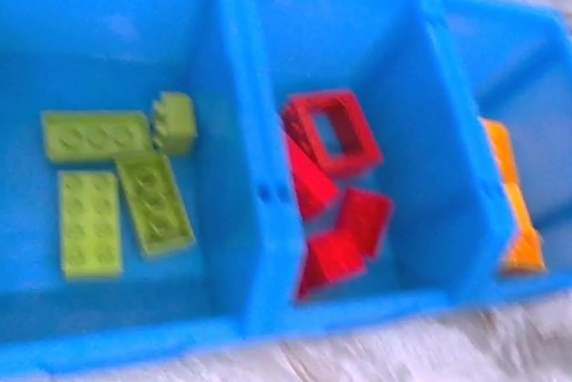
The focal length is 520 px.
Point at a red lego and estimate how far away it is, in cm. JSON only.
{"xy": [360, 154], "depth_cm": 40.5}
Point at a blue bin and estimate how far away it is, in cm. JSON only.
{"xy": [53, 8], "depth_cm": 32.2}
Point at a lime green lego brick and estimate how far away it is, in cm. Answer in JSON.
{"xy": [77, 137], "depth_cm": 33.6}
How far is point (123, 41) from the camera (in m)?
0.36
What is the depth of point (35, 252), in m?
0.31
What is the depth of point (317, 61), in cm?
42.7
